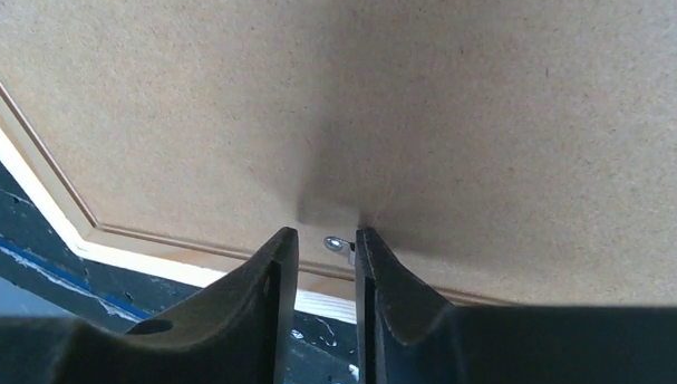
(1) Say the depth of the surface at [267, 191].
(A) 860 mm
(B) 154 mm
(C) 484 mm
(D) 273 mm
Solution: B
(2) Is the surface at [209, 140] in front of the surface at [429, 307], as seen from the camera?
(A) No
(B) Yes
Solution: A
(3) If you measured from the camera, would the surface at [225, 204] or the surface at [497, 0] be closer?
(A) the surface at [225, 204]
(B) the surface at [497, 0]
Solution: B
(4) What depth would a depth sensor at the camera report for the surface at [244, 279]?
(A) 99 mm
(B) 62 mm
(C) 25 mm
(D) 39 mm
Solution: A
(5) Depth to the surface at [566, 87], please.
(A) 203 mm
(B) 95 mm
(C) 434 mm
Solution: B
